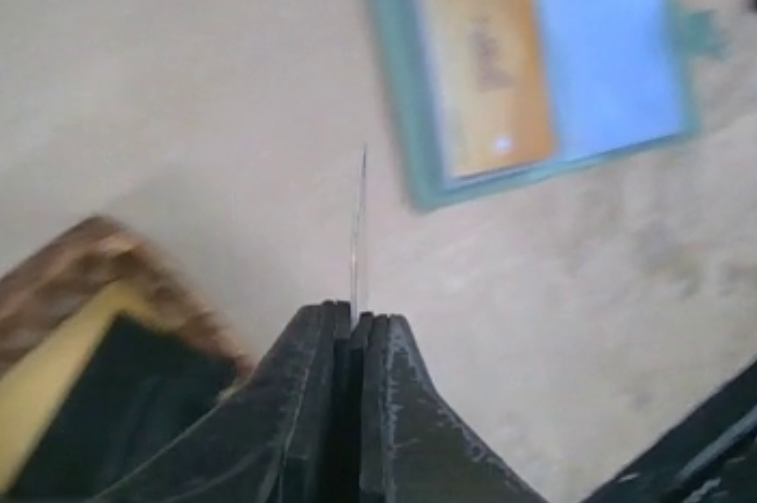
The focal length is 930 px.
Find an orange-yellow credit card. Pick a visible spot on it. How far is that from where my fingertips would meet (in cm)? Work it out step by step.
Where the fingertips would meet: at (357, 325), depth ≈ 14.8 cm
Orange-yellow credit card: at (476, 7), depth ≈ 41.9 cm
Forward = object depth − fingertip depth = 41.9 − 14.8 = 27.1 cm
Right of the fingertips ≈ 4.0 cm
Down from the fingertips ≈ -9.8 cm
Straight-line distance = √(forward² + right² + down²) = √(27.1² + 4.0² + (-9.8)²) = 29.1 cm
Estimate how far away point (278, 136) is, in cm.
38.8
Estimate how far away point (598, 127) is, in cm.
44.1
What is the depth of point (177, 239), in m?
0.373
